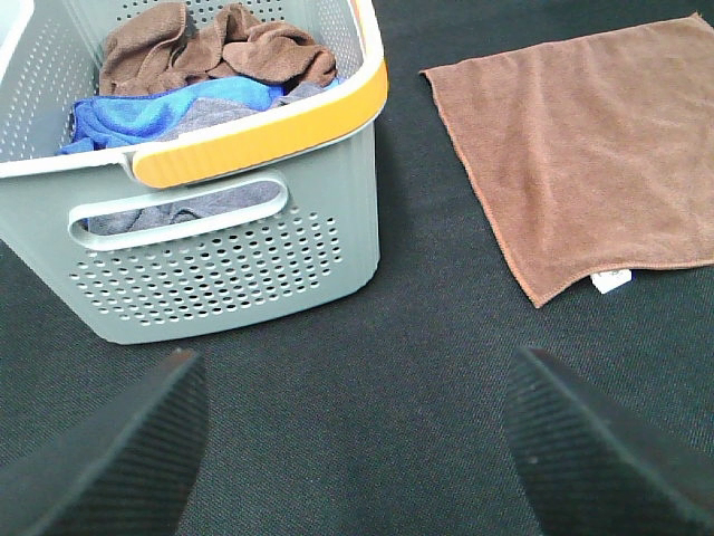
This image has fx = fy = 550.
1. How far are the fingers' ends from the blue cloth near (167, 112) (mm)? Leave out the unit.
415
